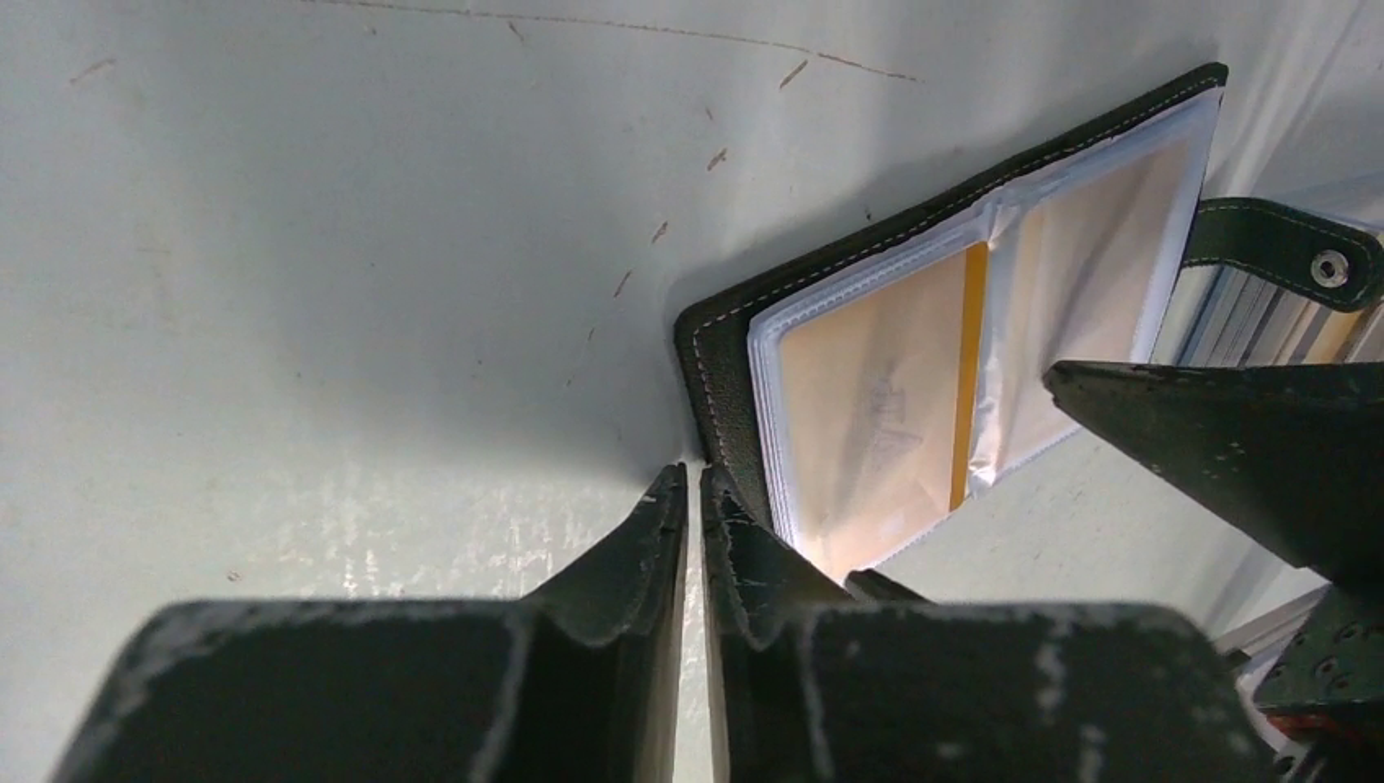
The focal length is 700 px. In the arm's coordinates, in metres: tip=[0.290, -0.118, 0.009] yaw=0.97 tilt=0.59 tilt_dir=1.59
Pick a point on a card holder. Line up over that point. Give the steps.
Card holder: pixel (867, 359)
Spot straight below the gripper: (680, 471)
Gap right in the image ≈ 0.042 m
Gap up in the image ≈ 0.020 m
Image right, in the arm's axes = (cos(yaw), sin(yaw)) = (cos(0.97), sin(0.97)) = (0.565, 0.825)
Image up, in the arm's axes = (-sin(yaw), cos(yaw)) = (-0.825, 0.565)
Move = gap right · image right + gap up · image up = 0.042 · (0.565, 0.825) + 0.020 · (-0.825, 0.565) = (0.007, 0.046) m
Target = tip + move = (0.290, -0.118) + (0.007, 0.046) = (0.297, -0.072) m
Length of the move = √(0.007² + 0.046²) = 0.047 m
Lined up already (within 0.02 m)? 0.047 ≥ 0.02, so no
